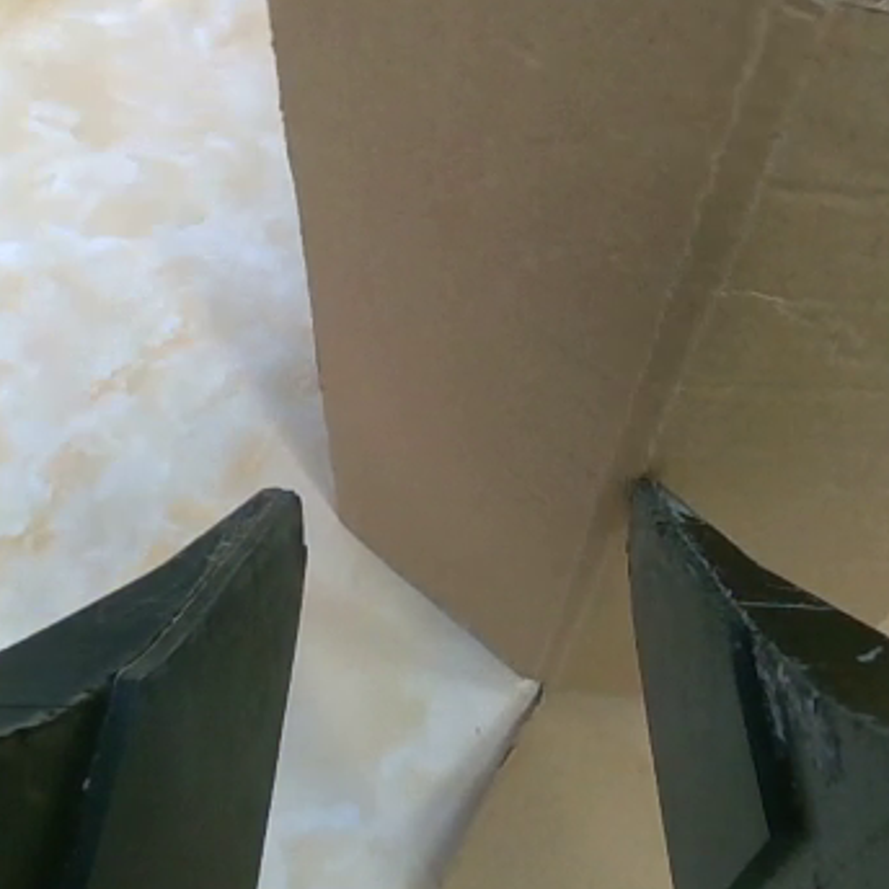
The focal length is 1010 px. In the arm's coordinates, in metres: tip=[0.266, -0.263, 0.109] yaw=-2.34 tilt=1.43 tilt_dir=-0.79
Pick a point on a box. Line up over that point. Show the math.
Box: at (709, 184)
Going straight down, the gripper lands at: (415, 685)
Error right in the image ~ 0.016 m
Error up in the image ~ 0.005 m
Image right, in the arm's axes = (cos(yaw), sin(yaw)) = (cos(-2.34), sin(-2.34)) = (-0.696, -0.718)
Image up, in the arm's axes = (-sin(yaw), cos(yaw)) = (0.718, -0.696)
Move = error right * image right + error up * image up = 0.016 * (-0.696, -0.718) + 0.005 * (0.718, -0.696) = (-0.008, -0.015) m
Goal = tip + move = (0.266, -0.263) + (-0.008, -0.015) = (0.258, -0.278) m
Distance to move = sqrt((-0.008)**2 + (-0.015)**2) = 0.017 m
Lined up before the move (within 0.02 m)? 0.017 < 0.02, so yes
